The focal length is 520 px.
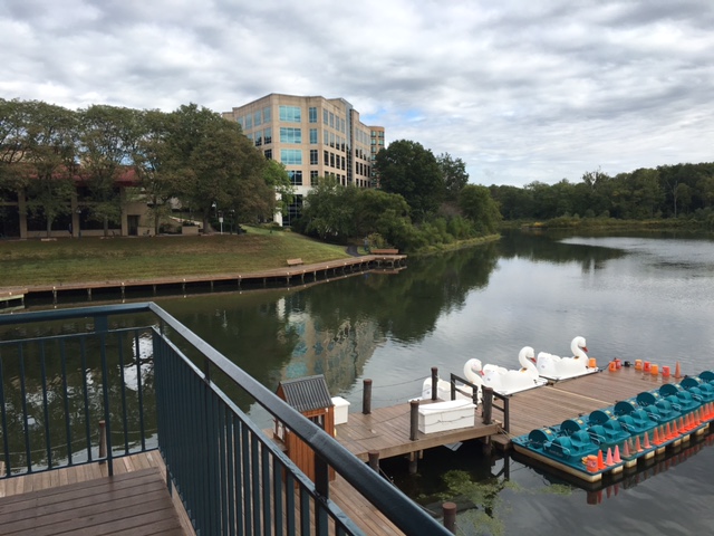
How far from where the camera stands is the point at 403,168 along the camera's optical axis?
233 feet

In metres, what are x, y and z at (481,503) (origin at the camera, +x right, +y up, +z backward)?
(2.29, -4.33, -9.66)

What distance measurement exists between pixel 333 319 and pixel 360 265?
20908mm

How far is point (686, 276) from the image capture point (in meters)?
35.8

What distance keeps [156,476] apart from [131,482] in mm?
163

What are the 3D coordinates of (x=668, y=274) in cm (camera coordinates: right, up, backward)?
(2202, -43, -3703)

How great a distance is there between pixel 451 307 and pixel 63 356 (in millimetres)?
25183

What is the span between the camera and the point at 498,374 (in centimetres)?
1381

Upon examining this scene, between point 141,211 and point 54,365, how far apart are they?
91.7 feet

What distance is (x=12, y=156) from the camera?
110 feet

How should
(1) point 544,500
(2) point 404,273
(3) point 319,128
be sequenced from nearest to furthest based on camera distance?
(1) point 544,500, (2) point 404,273, (3) point 319,128

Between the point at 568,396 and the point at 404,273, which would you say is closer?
the point at 568,396

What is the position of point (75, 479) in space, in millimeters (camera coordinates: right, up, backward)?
(-2101, -1577, -3910)

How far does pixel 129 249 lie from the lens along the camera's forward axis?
36000 mm

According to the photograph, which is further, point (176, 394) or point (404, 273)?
point (404, 273)

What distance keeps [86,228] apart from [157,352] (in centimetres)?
4372

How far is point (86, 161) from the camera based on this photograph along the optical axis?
3531cm

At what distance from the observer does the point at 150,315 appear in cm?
2581

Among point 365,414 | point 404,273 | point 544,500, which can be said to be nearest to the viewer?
point 544,500

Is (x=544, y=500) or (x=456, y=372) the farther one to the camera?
(x=456, y=372)

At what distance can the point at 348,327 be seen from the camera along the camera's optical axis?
77.8ft

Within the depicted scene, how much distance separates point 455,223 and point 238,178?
124 ft

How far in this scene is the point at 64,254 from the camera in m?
33.8
